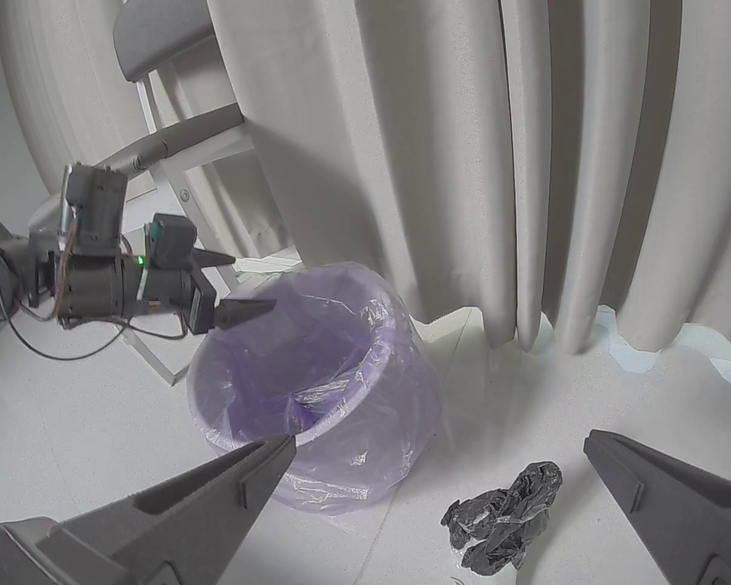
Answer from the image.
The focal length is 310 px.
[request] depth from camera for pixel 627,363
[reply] 39.2 cm
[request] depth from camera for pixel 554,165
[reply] 30.7 cm
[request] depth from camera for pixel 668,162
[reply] 22.1 cm
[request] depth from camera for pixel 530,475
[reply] 22.4 cm
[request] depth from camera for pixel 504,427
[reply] 40.6 cm
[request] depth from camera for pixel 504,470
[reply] 36.1 cm
